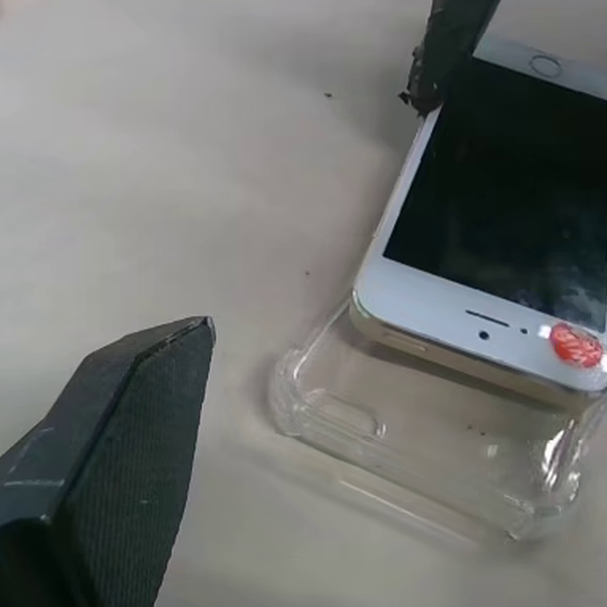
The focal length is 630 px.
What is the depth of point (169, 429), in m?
0.084
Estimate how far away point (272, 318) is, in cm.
12.9
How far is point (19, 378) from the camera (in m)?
0.111
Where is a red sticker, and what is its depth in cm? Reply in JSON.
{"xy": [577, 348], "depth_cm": 12.8}
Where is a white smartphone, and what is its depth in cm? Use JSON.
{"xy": [493, 272], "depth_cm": 13.8}
